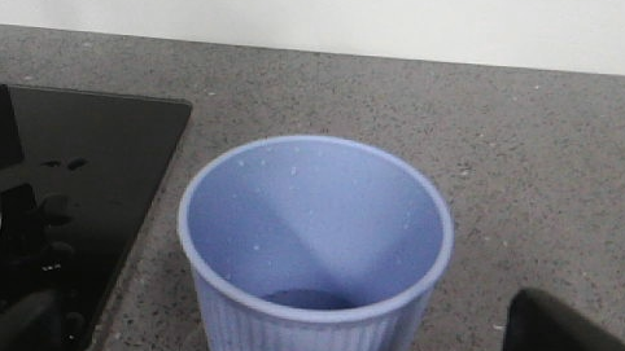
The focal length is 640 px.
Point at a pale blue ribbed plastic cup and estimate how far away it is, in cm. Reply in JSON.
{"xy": [317, 238], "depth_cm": 24.3}
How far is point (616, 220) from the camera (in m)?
0.373
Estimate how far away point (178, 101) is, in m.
0.435
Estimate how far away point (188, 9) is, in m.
0.491
